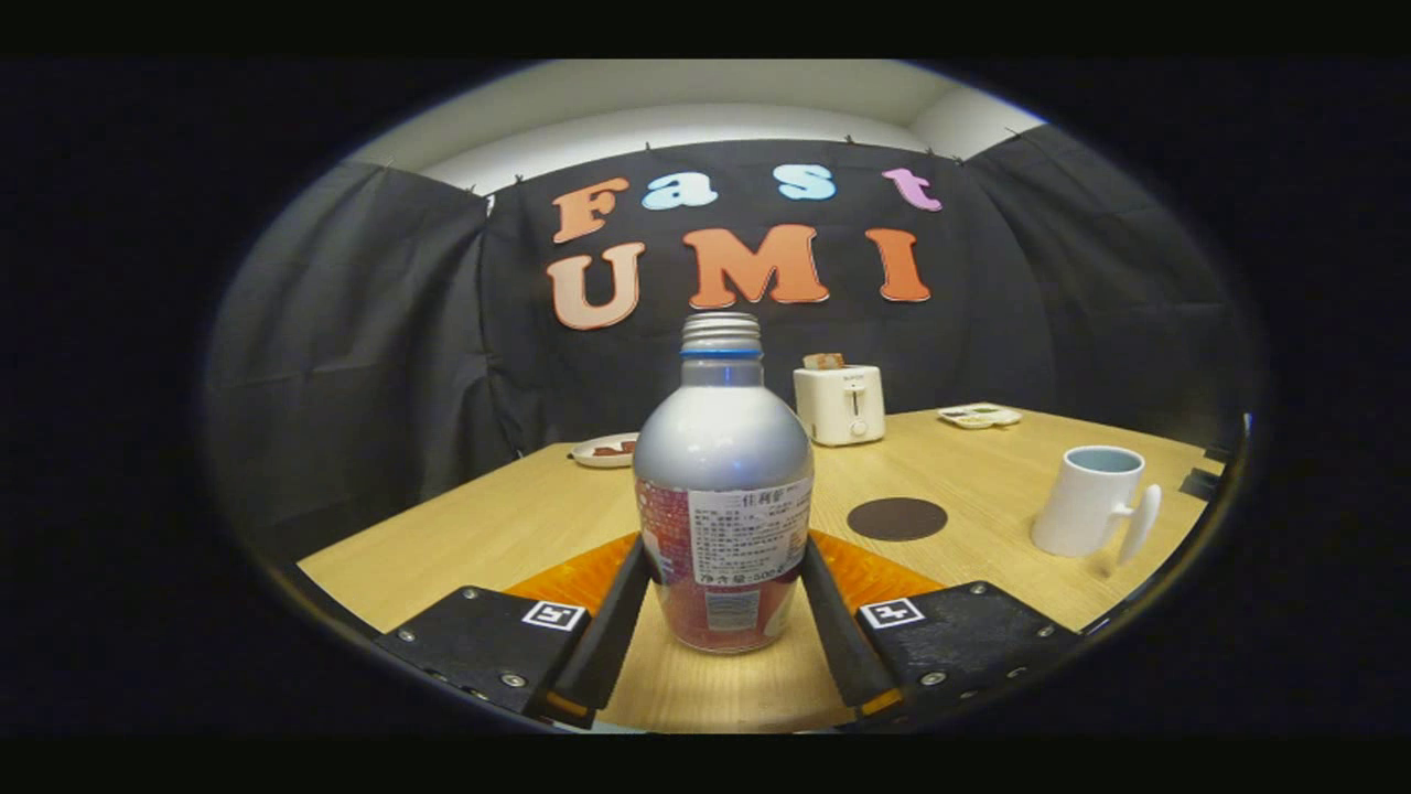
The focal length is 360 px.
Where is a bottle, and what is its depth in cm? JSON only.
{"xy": [722, 455], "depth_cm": 10.2}
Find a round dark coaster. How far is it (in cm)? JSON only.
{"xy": [884, 519], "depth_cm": 27.9}
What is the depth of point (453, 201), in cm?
78.1
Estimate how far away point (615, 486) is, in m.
0.473
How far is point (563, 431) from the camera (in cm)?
100.4
